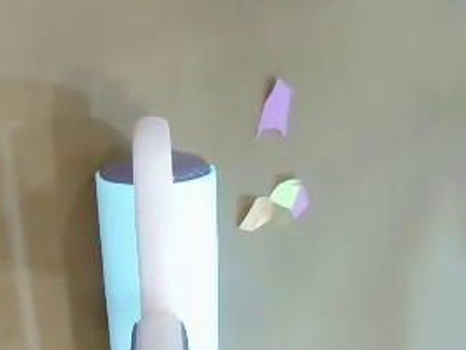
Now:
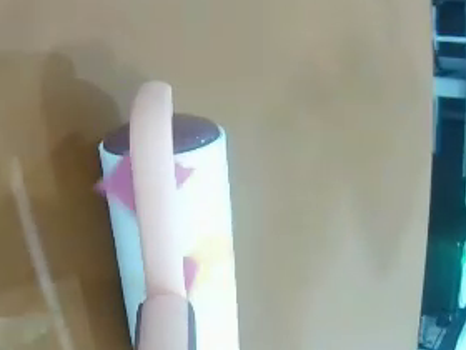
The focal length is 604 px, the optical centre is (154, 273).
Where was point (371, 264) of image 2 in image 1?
[459, 248]
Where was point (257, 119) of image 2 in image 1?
[401, 119]
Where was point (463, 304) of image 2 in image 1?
out of view
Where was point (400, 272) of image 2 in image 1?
out of view
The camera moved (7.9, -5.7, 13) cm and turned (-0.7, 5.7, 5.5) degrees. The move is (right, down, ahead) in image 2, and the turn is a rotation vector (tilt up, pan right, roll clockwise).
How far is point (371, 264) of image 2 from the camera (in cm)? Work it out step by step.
In image 1: (459, 248)
Lens distortion: too large to triangulate
Depth ≈ 51.5 cm
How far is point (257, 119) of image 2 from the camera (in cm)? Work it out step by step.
In image 1: (401, 119)
Lens distortion: too large to triangulate
Depth ≈ 30.9 cm
